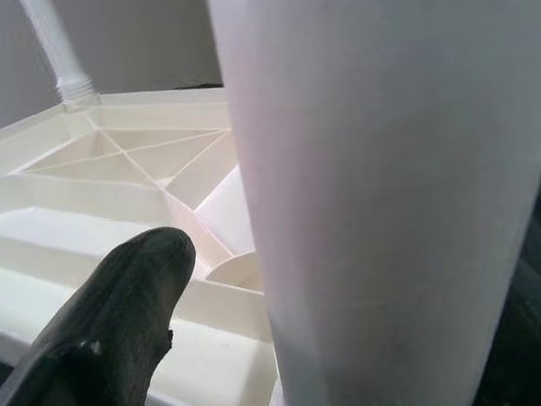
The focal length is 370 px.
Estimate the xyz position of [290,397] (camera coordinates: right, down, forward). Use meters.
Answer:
(0.004, 0.041, 0.076)

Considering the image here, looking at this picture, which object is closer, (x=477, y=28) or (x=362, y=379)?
(x=477, y=28)

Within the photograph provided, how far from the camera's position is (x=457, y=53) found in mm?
40

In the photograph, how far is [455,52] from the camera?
0.040 metres

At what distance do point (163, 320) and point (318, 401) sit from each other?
3.5cm

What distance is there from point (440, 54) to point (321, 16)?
0.045 feet

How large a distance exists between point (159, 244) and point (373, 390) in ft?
0.169

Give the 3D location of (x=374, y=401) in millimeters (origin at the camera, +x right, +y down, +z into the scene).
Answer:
(18, 34, 62)

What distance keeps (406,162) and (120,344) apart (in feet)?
0.172

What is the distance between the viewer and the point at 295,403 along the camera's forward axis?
76 millimetres

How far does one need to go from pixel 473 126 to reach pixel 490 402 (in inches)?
1.84

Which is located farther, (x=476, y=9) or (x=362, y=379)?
(x=362, y=379)

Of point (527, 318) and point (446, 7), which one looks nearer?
point (446, 7)

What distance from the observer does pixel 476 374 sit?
6.2 cm

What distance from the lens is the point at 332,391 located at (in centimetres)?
6.4

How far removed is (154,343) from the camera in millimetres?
72

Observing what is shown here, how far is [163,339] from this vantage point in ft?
0.253

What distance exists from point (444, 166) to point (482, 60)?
1.3cm

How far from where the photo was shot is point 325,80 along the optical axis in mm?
43

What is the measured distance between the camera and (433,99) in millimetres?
42

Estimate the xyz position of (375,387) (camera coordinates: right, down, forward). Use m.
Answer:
(0.017, 0.030, 0.060)
